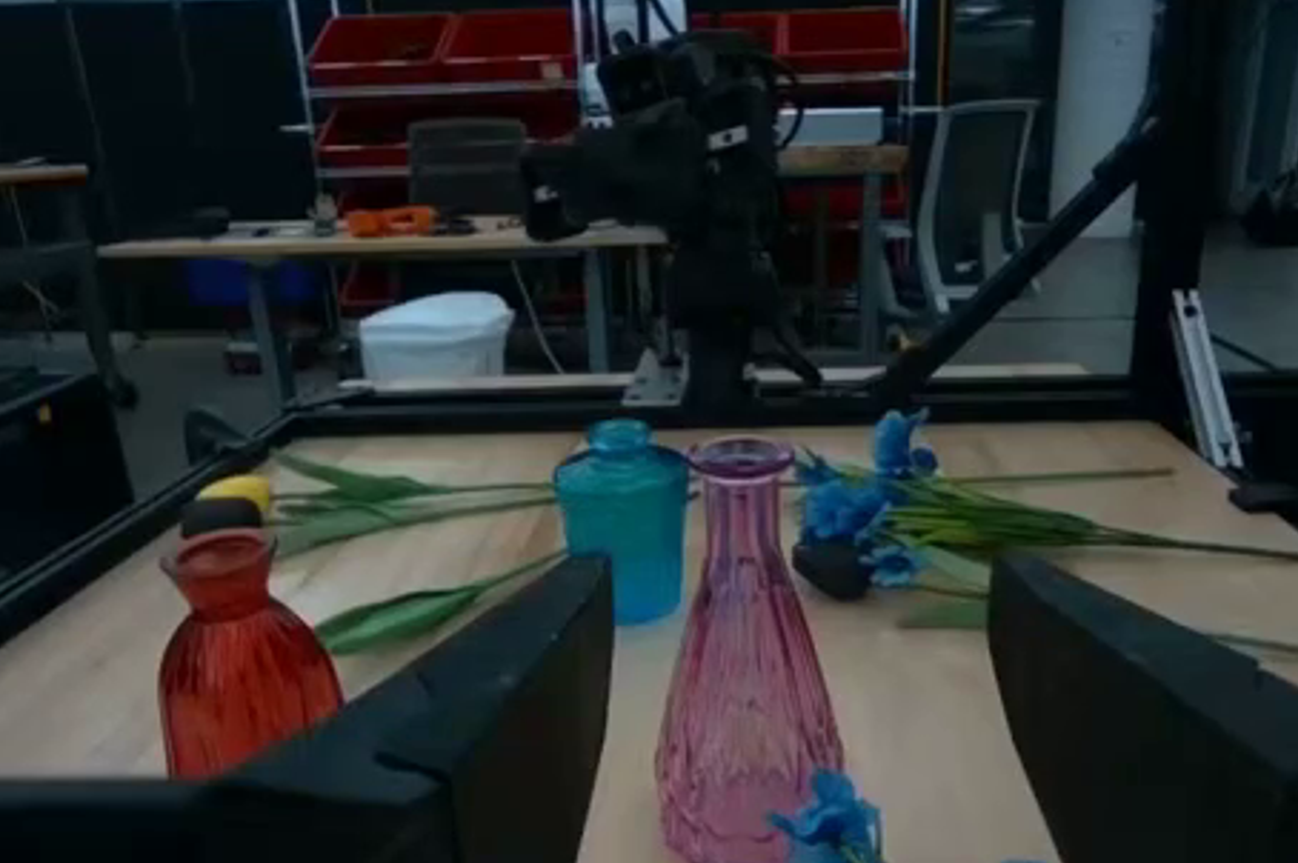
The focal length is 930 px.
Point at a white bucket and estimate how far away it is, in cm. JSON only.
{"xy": [430, 335], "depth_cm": 232.1}
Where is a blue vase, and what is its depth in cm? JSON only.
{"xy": [621, 484], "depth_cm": 46.1}
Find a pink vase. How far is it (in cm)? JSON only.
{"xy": [747, 718], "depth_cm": 31.3}
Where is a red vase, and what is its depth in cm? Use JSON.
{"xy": [247, 664], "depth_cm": 32.7}
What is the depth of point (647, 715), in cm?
40.6
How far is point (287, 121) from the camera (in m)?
3.877
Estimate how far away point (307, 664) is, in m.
0.346
